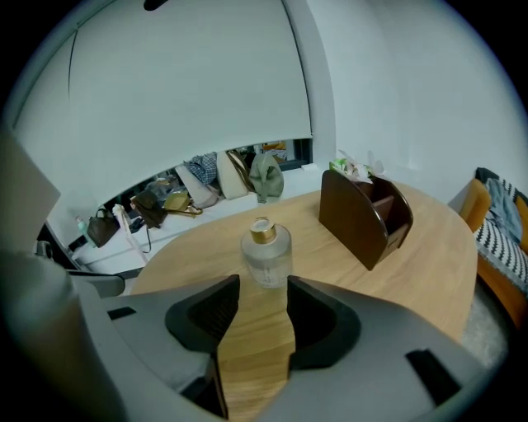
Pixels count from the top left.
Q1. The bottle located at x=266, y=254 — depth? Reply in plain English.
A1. In this image, the depth of the bottle located at x=266, y=254 is roughly 5.3 inches.

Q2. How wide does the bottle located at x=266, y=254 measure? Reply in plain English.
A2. The width of the bottle located at x=266, y=254 is 2.3 inches.

